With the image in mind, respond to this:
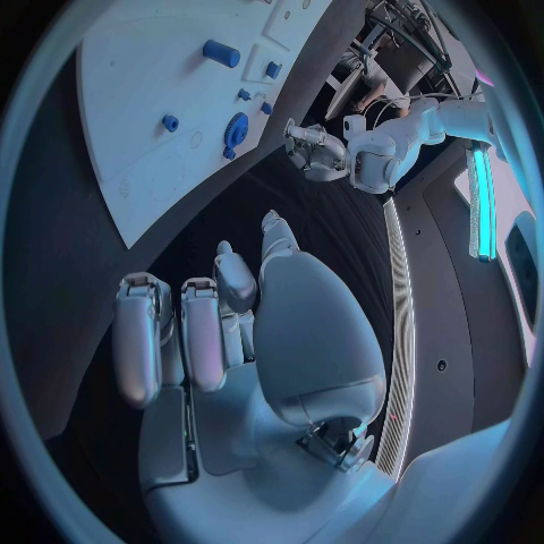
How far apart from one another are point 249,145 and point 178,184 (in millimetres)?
228

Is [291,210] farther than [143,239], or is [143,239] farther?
[291,210]

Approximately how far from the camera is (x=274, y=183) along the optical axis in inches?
34.88

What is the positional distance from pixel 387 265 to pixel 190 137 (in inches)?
82.54

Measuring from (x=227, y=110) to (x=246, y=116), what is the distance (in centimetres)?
5.6

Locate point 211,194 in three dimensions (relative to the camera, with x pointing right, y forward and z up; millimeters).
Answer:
(-141, 350, 156)

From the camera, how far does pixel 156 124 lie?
0.318 feet

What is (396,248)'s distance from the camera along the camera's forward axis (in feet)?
5.906

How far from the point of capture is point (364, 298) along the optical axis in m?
1.054

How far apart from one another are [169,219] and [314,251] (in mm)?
802

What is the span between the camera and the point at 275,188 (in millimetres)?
874

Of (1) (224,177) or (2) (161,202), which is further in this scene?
(1) (224,177)

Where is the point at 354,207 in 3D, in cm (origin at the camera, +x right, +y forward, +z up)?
(96.8, 150.0, 57.6)

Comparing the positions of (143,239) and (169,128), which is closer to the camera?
(169,128)

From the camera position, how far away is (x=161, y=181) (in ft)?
0.541

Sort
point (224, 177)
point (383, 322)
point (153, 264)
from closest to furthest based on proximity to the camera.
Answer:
point (153, 264) < point (224, 177) < point (383, 322)

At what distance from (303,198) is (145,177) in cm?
100.3

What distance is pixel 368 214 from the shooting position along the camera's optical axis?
174.1cm

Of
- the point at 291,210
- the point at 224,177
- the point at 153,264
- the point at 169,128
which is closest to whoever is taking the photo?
the point at 169,128

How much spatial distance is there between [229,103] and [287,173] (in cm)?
91.2

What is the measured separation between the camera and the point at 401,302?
1.355 m

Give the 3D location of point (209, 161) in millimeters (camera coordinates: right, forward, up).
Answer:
(-108, 242, 163)

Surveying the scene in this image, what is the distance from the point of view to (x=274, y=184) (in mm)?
882
